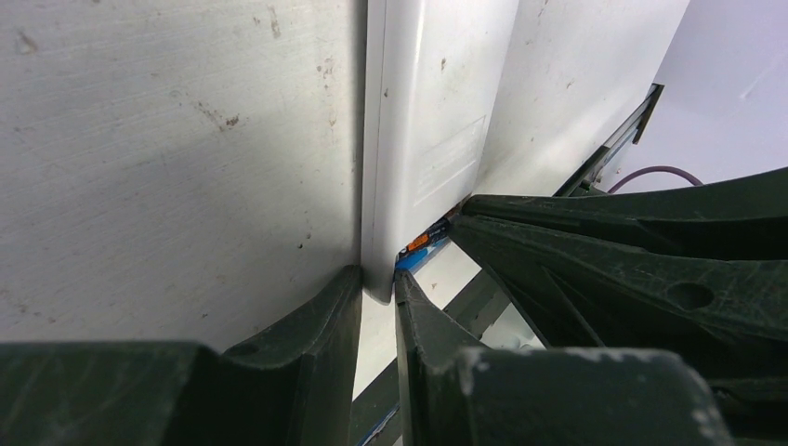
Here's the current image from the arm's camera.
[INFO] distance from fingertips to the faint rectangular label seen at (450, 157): 5.0 centimetres
